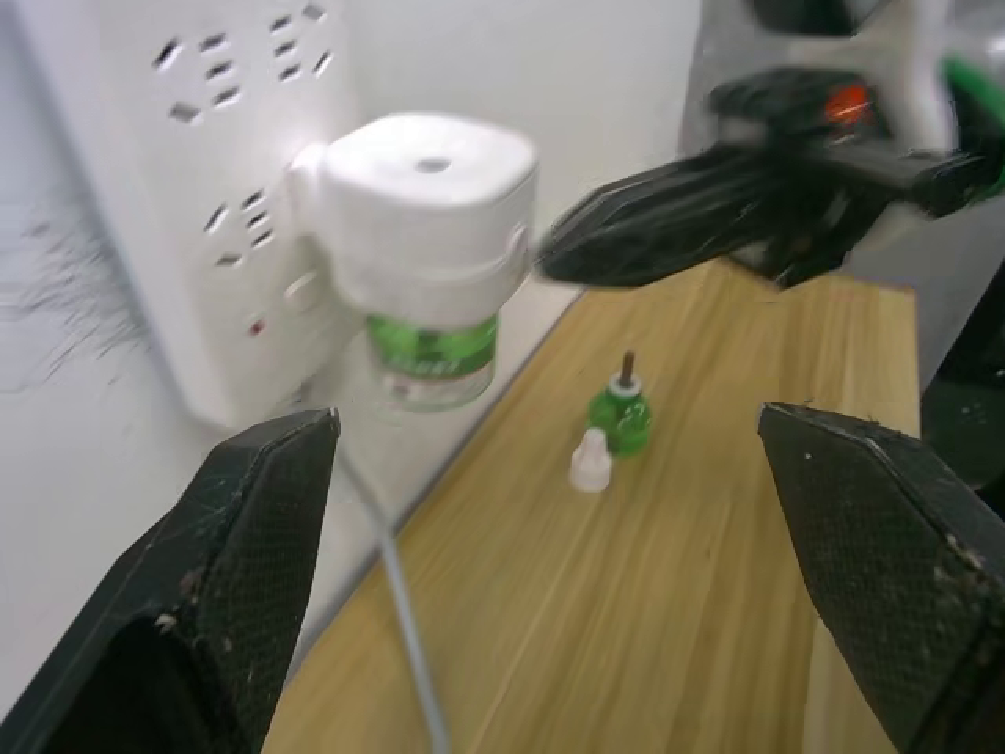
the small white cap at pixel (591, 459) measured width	2.4 cm
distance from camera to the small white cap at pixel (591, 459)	37.1 cm
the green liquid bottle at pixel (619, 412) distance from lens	39.4 cm
